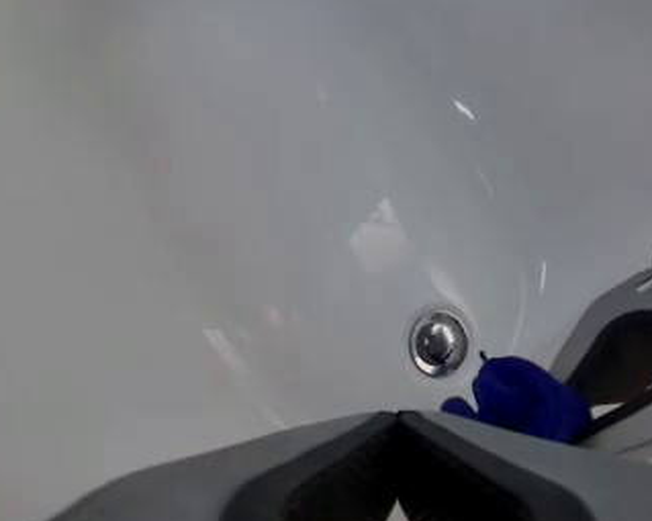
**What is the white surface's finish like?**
It is smooth and glossy, with bright reflections.

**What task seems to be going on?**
The gripper seems to be wiping or cleaning a white basin.

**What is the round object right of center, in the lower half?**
It is a shiny metal drain.

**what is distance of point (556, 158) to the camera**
Maybe 0.279 metres.

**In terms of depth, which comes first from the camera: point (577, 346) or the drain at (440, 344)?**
Pretty sure it's point (577, 346).

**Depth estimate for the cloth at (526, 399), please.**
About 0.118 metres from the camera.

